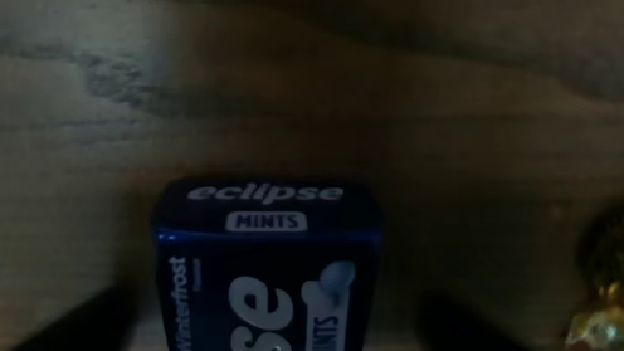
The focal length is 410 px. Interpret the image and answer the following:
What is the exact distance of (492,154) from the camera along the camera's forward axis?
0.089 meters

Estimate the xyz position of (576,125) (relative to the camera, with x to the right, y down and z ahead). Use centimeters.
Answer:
(5.4, -1.0, 8.7)

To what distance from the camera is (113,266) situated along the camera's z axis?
92mm

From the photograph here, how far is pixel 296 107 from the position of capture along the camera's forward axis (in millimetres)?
82

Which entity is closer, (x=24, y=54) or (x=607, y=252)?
(x=24, y=54)

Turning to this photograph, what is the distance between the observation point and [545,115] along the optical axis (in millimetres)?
86

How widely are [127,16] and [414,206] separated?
7.0cm

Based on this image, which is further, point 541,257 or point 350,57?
point 541,257

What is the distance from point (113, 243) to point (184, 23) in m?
0.051

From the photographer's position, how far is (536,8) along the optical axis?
7.8cm

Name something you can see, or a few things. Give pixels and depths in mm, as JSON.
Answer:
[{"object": "dark blue mint box", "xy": [267, 273], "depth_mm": 66}]

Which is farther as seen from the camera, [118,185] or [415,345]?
[415,345]

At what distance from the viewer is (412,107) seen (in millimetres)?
84

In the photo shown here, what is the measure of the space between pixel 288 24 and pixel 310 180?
0.032m

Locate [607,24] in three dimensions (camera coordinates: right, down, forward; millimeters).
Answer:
(55, -29, 81)

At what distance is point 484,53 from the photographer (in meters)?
0.081

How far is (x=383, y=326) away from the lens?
105 millimetres

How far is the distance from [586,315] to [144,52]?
115mm
